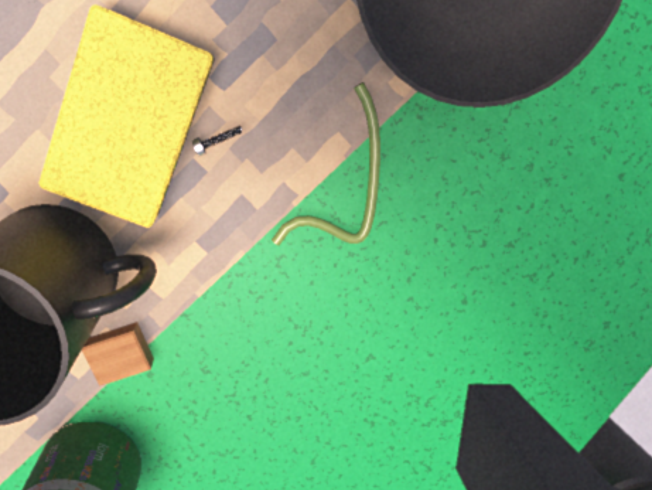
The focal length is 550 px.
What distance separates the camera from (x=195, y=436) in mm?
406

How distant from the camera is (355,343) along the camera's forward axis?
40.1 centimetres

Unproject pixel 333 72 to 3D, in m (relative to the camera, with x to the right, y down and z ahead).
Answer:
(0.003, -0.106, 0.342)

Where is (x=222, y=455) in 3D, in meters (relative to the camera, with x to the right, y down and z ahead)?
(-0.080, 0.161, 0.414)

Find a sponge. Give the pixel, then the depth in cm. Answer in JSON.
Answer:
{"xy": [125, 116], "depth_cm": 30.3}

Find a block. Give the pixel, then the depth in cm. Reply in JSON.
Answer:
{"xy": [118, 354], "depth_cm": 35.8}

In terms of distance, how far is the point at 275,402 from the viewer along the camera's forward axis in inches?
16.00

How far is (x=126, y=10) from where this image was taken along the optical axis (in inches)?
12.31

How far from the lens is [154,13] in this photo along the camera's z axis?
0.316m

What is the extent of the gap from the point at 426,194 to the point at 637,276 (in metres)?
0.166

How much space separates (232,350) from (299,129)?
0.530ft

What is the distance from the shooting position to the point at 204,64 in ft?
0.990

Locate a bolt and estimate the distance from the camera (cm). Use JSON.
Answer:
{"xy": [214, 140], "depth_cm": 33.5}

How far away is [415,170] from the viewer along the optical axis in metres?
0.369

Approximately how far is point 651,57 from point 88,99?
0.343 metres

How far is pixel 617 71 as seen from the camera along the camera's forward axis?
1.212 feet
